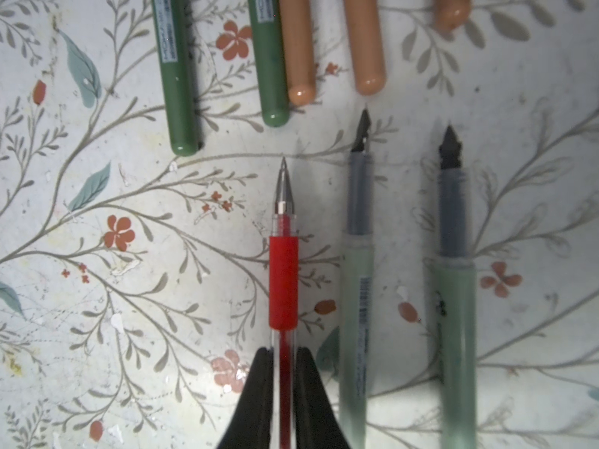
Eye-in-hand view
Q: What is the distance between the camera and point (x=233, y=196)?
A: About 4.0 in.
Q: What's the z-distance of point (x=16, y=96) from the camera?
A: About 4.2 in.
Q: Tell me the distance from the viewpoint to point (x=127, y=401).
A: About 4.6 in.
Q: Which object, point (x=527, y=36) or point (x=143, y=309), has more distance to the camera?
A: Point (x=143, y=309).
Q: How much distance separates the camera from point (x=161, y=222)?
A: About 4.2 in.
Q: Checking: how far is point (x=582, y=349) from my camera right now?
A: About 3.7 in.
